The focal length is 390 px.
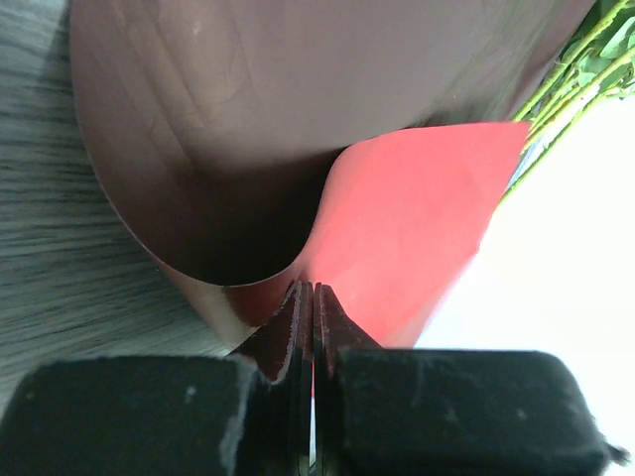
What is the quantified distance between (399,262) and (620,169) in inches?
21.20

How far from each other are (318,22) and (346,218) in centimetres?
7.7

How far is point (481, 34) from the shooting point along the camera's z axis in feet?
0.539

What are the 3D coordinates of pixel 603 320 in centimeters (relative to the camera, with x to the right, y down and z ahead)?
(43.4, 12.3, 58.6)

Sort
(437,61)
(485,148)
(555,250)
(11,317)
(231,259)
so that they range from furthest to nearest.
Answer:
1. (555,250)
2. (485,148)
3. (437,61)
4. (231,259)
5. (11,317)

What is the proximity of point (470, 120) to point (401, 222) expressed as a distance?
8.8 cm

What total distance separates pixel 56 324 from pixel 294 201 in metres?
0.068

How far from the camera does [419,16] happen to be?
0.383 feet

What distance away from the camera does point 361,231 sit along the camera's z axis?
0.163m

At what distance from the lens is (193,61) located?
0.210 feet

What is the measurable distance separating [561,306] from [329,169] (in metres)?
0.632

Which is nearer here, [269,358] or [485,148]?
[269,358]

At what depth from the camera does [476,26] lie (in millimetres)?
155

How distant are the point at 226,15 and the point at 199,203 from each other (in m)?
0.037

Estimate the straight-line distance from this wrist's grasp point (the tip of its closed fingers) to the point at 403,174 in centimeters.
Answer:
6.4

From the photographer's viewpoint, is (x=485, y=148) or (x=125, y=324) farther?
(x=485, y=148)

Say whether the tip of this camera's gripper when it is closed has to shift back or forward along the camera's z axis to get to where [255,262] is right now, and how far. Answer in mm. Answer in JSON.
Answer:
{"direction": "back", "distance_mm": 32}

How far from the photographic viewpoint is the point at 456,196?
0.226 metres

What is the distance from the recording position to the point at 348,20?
0.091 m

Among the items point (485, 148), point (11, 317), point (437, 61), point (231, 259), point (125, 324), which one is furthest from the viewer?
point (485, 148)

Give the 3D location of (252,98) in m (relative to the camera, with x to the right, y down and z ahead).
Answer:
(-0.014, -0.029, 0.080)

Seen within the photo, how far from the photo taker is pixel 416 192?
185 mm

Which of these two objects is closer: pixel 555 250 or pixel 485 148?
pixel 485 148

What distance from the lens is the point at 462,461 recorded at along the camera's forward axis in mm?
29

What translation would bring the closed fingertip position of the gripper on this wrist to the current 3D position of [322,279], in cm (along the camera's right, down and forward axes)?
(0.5, -0.2, 0.9)

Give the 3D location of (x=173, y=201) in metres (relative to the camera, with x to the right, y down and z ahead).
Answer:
(-0.029, -0.008, 0.078)

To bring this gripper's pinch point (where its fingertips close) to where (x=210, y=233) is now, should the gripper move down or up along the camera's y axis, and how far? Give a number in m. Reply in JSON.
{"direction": "up", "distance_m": 0.020}
